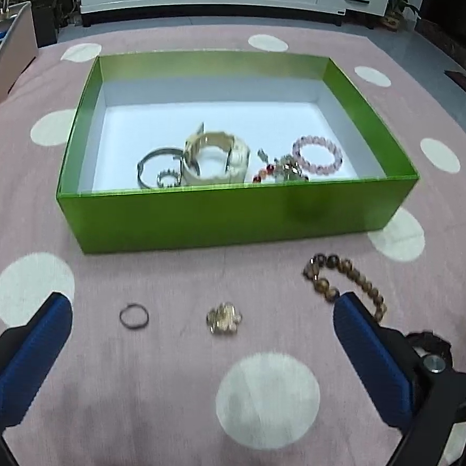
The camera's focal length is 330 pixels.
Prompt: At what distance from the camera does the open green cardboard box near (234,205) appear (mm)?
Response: 219 millimeters

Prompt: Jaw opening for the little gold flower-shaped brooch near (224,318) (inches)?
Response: 1 inch

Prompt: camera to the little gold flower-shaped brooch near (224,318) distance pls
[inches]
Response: 8 inches

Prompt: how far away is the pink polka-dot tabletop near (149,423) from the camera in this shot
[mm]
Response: 173 millimeters

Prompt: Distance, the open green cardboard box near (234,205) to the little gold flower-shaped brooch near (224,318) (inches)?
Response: 3 inches

